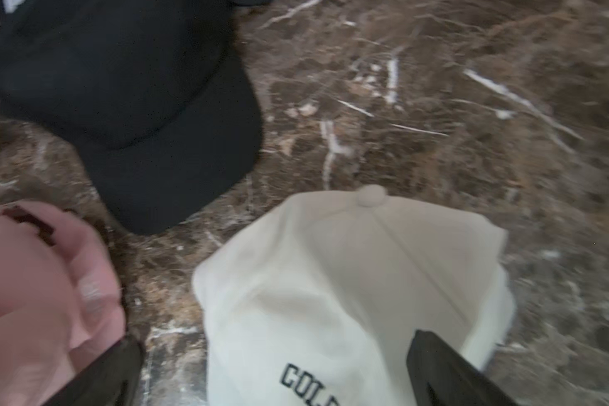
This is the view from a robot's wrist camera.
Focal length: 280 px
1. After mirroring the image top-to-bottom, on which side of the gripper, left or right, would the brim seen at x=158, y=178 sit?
Left.
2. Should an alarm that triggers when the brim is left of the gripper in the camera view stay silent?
No.
